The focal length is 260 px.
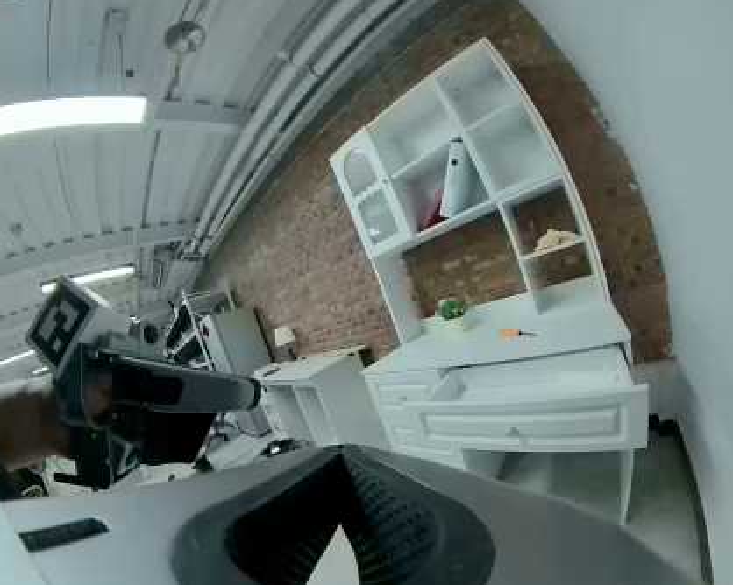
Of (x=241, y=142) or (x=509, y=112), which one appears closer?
(x=509, y=112)

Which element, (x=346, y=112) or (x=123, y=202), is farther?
(x=123, y=202)

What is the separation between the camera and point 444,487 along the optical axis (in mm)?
66

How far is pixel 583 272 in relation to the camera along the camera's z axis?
1.10 m

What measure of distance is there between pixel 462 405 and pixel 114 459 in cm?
68.7

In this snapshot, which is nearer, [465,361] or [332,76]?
[465,361]

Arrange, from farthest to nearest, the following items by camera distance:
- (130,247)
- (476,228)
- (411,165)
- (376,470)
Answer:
(130,247) > (476,228) > (411,165) > (376,470)

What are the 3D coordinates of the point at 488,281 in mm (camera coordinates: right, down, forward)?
(670, -70, 1409)

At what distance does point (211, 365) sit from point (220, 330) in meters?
0.64

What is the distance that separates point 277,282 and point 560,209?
241.5 centimetres

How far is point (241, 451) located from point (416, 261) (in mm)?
2663

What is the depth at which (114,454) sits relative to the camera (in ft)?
0.40

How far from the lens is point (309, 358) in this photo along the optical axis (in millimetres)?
2296

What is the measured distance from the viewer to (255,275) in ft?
9.58

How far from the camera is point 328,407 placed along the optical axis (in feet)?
5.36

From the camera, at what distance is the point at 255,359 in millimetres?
2842

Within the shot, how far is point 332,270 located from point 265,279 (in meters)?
1.04

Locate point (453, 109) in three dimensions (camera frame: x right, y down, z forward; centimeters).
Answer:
(38.5, -80.3, 103.8)

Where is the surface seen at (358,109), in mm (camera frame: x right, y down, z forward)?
(-36, -1279, 1683)

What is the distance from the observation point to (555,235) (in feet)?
3.05

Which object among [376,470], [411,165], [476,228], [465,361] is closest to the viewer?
[376,470]

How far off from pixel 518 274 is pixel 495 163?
560mm

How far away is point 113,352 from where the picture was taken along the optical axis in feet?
0.45
